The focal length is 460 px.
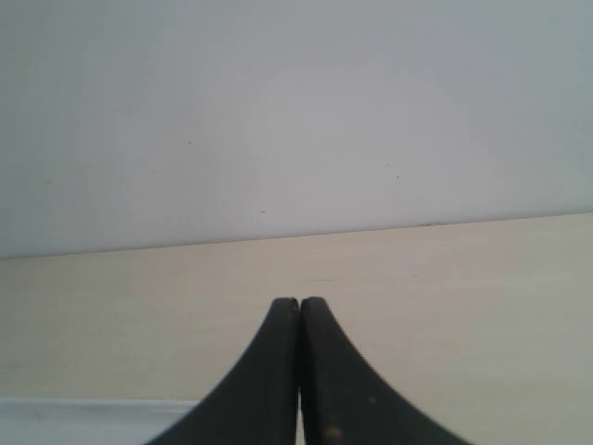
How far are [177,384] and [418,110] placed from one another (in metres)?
0.47

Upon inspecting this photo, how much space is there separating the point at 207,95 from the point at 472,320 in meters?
0.46

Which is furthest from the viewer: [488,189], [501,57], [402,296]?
[488,189]

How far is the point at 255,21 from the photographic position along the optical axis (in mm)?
619

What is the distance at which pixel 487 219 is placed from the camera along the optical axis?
2.359 feet

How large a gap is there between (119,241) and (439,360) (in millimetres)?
558

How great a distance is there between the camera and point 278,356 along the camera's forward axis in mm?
87

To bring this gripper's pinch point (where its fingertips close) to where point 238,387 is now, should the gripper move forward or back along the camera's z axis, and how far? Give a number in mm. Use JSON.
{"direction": "back", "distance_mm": 44}

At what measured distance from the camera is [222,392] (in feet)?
0.24

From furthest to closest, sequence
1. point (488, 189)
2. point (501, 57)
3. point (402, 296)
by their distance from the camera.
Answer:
point (488, 189) > point (501, 57) > point (402, 296)

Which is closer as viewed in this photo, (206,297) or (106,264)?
(206,297)

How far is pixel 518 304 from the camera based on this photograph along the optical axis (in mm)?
507

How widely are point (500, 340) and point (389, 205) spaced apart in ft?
0.99

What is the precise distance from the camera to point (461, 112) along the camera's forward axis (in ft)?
2.14

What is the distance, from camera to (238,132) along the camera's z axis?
68.6 cm

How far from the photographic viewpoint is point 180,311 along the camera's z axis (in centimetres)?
56.6

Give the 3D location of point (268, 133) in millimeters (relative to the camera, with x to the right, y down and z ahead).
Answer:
(-41, -108, 683)

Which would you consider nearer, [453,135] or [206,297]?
[206,297]

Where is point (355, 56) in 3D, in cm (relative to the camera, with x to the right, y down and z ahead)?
(8.2, -20.4, 63.0)

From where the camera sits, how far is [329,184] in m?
0.71

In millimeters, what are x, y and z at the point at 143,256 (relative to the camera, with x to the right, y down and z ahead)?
(-242, 82, 729)

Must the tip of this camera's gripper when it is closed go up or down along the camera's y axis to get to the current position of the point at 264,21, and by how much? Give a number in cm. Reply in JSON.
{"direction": "up", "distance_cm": 28.0}

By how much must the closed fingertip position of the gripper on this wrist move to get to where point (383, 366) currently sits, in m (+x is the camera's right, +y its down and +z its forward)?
(0.082, 0.120, 0.317)

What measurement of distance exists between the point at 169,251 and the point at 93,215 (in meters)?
0.15

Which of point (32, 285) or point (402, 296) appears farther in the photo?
point (32, 285)

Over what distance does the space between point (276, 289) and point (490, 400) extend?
281 mm

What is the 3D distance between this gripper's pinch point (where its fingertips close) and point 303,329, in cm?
2.3
